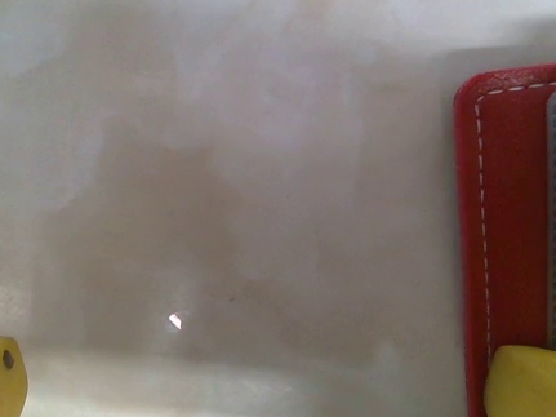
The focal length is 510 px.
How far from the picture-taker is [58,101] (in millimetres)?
91

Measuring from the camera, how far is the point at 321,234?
94 millimetres

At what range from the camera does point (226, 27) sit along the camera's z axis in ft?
0.281

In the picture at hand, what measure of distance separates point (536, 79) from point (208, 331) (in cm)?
7.4

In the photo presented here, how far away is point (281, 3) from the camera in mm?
84

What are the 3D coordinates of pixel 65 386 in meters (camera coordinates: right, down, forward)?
(-0.044, 0.037, 0.105)

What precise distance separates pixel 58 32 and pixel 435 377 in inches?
3.74

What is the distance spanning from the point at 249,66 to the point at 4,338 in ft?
0.212

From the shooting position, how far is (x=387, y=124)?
0.088 metres

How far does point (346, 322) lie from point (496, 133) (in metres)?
0.043

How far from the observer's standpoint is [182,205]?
9.4 cm

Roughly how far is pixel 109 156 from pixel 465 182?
6.4 centimetres

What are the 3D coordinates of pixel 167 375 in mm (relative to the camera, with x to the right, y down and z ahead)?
(-22, 34, 103)

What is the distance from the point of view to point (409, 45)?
8.5 centimetres

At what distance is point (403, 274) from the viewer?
9.5 centimetres

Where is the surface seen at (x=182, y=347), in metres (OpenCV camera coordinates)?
(-0.019, 0.028, 0.102)

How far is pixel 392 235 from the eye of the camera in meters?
0.093

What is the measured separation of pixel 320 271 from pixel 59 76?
60 millimetres
